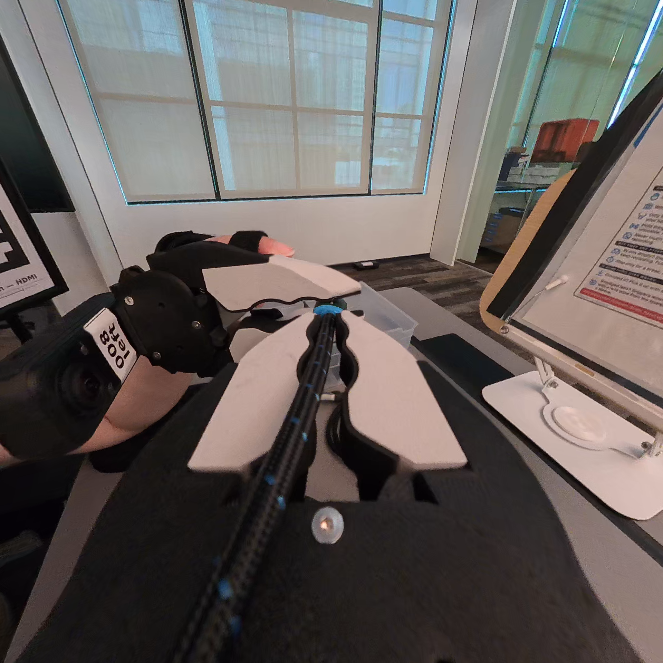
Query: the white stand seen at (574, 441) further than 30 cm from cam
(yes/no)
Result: Yes.
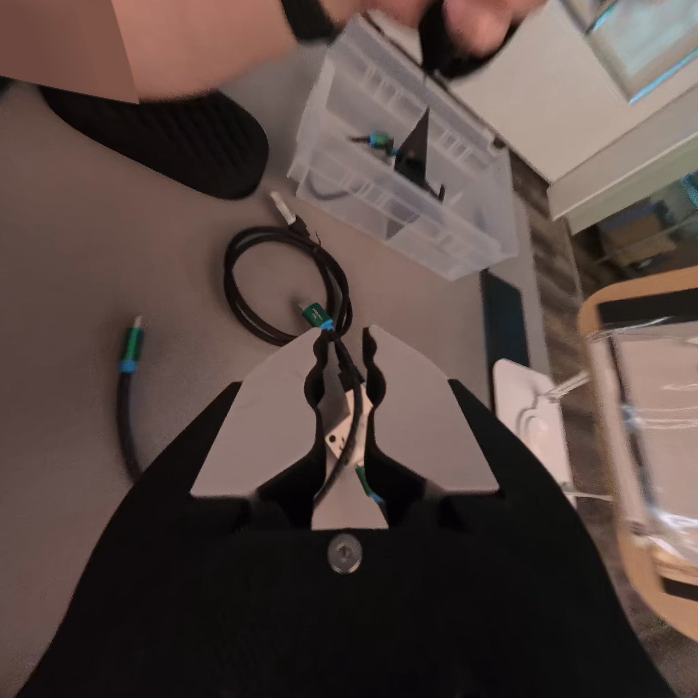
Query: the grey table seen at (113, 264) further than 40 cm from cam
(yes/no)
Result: No.
